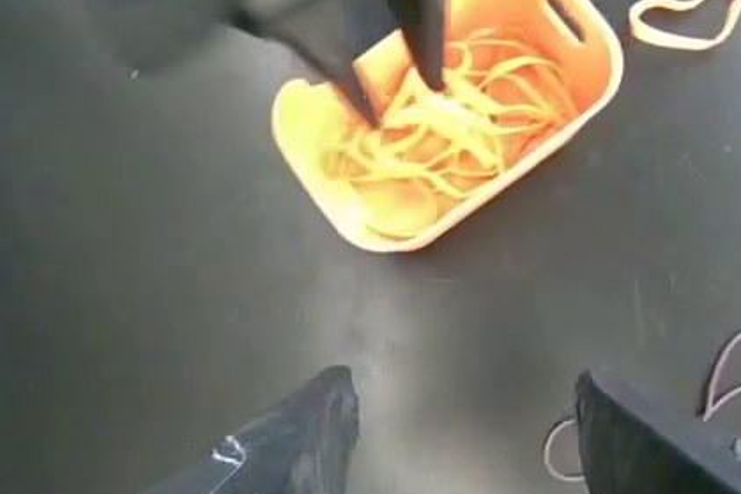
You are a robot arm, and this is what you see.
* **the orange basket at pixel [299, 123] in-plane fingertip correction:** 7.3 cm left, 3.7 cm up
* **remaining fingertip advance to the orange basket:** 21.7 cm
